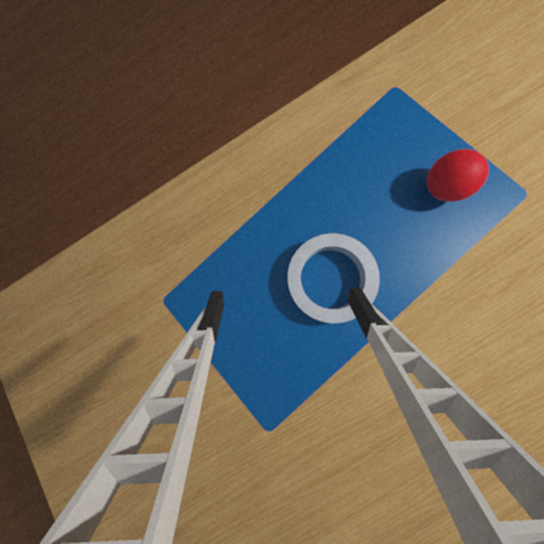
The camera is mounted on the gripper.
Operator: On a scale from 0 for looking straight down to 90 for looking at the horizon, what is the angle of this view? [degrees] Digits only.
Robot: 9
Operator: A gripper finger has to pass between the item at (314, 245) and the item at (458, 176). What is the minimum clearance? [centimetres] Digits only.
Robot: 10.3
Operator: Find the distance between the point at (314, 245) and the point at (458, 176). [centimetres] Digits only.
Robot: 16.7
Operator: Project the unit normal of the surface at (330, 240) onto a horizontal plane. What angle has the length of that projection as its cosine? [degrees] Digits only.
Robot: 90
